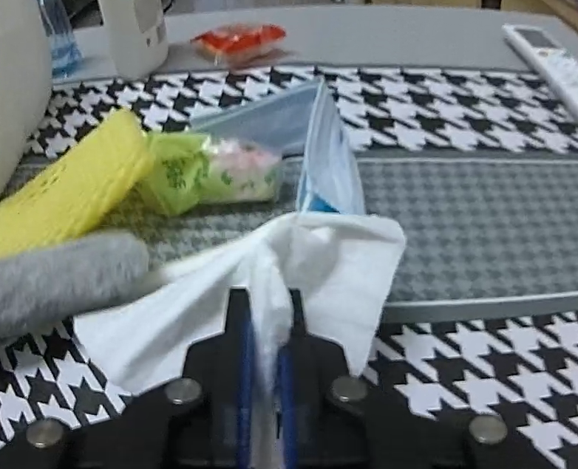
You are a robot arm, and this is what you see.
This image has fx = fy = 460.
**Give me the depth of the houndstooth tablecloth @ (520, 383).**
165 millimetres.

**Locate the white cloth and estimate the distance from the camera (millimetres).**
(322, 265), 147 millimetres

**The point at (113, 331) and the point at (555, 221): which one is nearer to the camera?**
The point at (113, 331).

